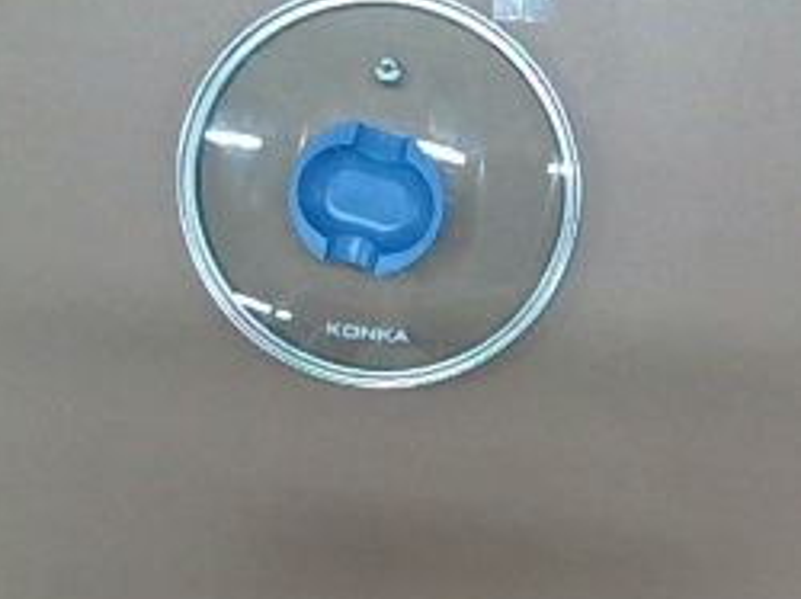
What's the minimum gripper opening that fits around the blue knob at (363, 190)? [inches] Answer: 2.4 in.
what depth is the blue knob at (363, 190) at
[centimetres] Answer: 48.0 cm.
